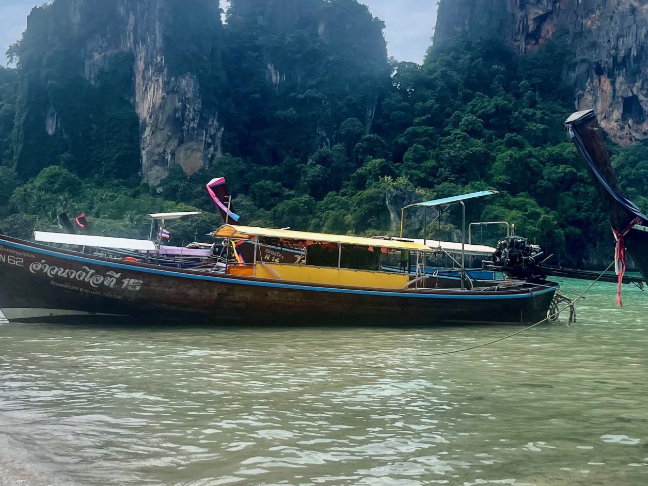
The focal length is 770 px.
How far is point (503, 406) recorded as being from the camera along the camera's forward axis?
22.2 ft

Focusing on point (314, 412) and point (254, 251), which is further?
point (254, 251)

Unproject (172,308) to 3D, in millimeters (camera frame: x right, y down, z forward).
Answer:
(-2442, 1031, 13102)

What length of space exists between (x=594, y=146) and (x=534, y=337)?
16.2ft

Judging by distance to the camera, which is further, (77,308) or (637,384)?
(77,308)

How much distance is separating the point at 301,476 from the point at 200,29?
68369mm

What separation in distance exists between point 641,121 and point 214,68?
39.0m

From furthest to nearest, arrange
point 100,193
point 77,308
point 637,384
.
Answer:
1. point 100,193
2. point 77,308
3. point 637,384

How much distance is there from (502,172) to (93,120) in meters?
39.1

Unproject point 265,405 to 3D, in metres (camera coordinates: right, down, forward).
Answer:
(-0.47, 1.33, 6.64)

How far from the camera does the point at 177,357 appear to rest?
9.76 metres

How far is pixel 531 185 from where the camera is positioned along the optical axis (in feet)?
170

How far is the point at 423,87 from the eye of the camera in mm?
71401

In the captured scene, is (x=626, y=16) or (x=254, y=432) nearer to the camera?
(x=254, y=432)

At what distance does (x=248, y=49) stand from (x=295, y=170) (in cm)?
1800

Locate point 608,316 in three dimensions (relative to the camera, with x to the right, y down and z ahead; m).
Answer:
(6.90, 1.79, 18.38)

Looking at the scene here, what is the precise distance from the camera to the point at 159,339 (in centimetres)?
1173

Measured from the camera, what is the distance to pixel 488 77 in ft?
236

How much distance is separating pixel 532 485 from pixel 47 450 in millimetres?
2968

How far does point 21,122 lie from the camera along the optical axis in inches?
2875

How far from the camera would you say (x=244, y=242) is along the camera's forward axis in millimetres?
14438

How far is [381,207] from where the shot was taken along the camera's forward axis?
147 feet

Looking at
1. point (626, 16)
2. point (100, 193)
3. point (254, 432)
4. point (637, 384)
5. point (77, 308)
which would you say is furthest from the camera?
point (626, 16)
